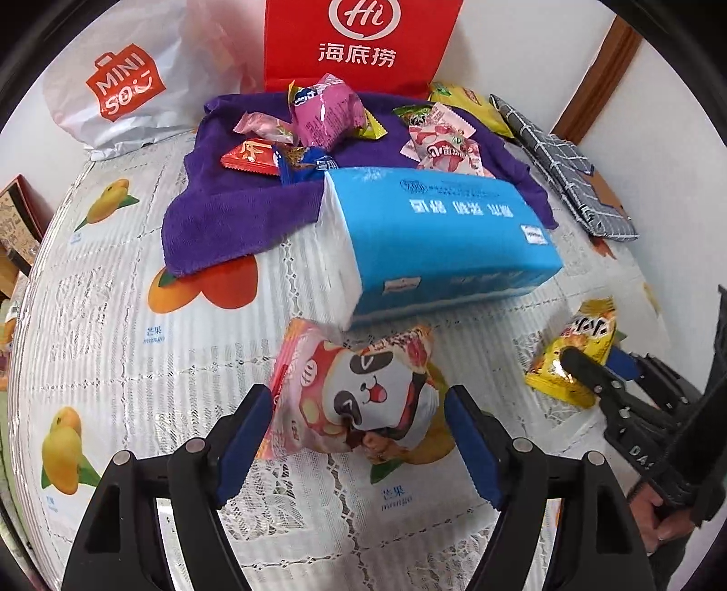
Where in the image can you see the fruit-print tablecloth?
[113, 318]

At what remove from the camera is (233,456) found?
0.229 feet

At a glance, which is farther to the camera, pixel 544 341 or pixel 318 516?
pixel 544 341

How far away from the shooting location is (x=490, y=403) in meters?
0.16

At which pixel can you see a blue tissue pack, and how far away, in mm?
[432,227], 137 mm

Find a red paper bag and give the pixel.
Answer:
(358, 41)

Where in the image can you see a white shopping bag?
(122, 82)

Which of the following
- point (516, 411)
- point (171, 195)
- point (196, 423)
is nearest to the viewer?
point (196, 423)

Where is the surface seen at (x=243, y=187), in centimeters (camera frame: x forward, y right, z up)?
(17.9, -8.5, 9.5)

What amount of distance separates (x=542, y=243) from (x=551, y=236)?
15.2 centimetres

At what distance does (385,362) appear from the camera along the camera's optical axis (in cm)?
10.1

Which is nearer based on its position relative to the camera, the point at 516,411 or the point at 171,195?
the point at 516,411

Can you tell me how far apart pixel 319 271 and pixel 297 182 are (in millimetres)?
70

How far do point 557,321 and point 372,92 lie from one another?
342 millimetres

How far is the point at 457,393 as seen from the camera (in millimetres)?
100

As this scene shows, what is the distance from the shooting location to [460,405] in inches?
3.69

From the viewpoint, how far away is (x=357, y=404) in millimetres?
98

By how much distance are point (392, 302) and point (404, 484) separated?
0.10 m

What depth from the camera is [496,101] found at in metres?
0.39

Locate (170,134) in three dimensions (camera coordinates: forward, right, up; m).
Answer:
(0.237, -0.239, 0.230)

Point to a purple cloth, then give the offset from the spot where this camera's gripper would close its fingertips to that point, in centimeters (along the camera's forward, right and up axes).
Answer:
[218, 218], offset (2.5, -9.0, 9.8)

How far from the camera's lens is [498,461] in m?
0.06
